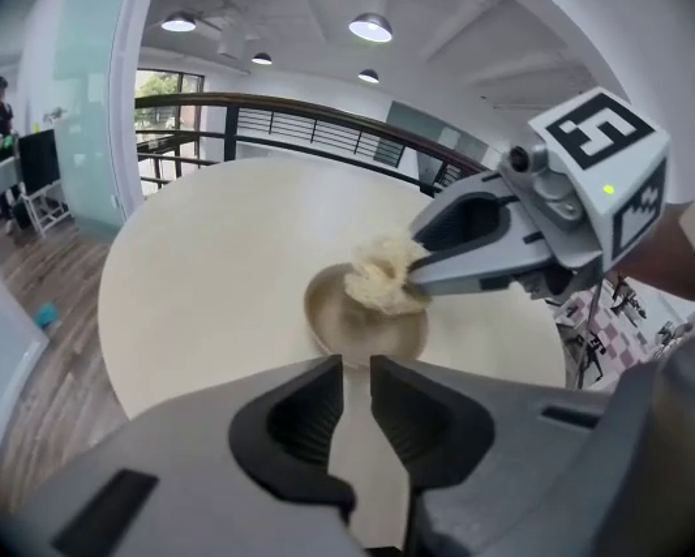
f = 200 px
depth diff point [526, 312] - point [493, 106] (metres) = -3.42
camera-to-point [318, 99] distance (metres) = 4.61
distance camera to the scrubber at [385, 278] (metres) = 0.13
